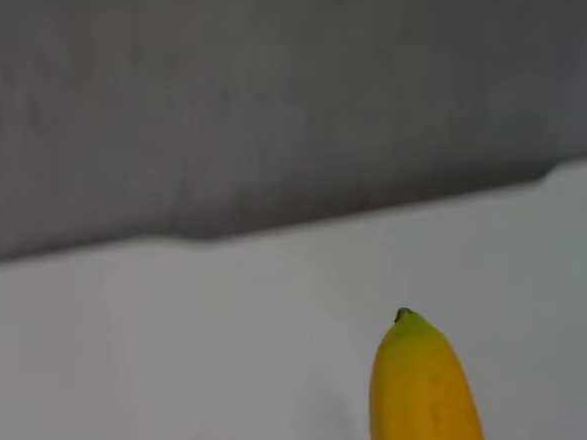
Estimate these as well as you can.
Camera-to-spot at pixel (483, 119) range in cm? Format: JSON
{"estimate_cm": 54.1}

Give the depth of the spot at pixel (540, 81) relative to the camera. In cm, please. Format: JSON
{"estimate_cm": 53.9}

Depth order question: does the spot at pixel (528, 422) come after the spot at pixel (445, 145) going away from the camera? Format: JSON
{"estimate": false}

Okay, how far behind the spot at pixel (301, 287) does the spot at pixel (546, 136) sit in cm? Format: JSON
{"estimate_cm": 15.2}

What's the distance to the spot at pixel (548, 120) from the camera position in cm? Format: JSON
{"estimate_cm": 56.5}

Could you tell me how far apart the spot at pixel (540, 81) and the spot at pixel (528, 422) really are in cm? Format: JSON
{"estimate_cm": 30.8}

